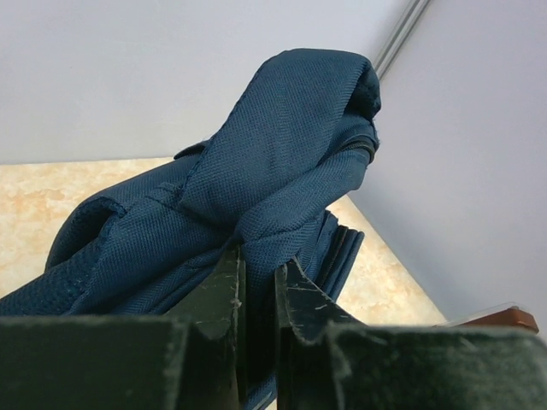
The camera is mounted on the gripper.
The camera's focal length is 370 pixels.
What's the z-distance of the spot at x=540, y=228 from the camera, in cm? roughly 67.1 centimetres
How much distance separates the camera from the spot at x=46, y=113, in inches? roughly 23.1 inches
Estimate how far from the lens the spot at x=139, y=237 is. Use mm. roughly 130 millimetres
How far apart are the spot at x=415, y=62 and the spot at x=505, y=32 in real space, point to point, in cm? roughly 18.0 centimetres
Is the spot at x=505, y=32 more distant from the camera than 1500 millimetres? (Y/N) N
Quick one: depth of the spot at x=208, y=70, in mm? roughly 680 millimetres
